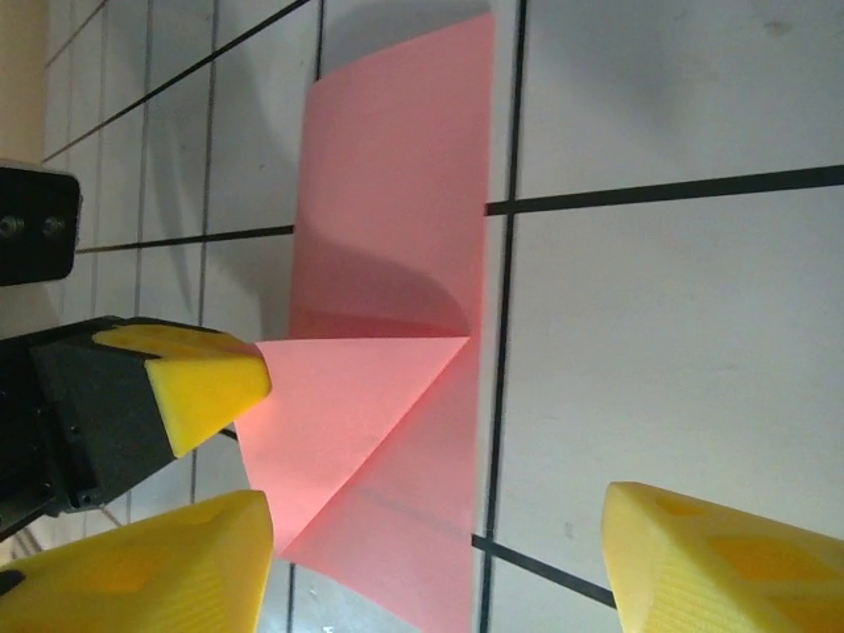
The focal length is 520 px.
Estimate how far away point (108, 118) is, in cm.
40.6
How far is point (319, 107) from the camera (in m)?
0.215
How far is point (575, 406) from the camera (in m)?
0.136
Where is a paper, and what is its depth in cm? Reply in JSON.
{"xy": [359, 445], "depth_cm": 18.9}
